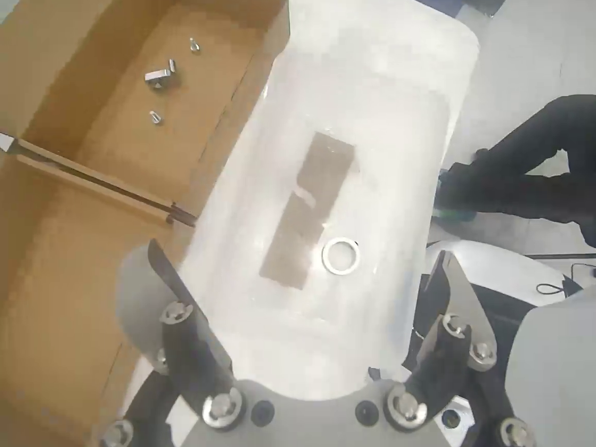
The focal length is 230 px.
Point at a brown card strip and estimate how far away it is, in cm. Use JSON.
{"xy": [328, 160], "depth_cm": 35.9}
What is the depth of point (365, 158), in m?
0.360
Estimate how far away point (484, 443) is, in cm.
6.6
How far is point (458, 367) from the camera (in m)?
0.067
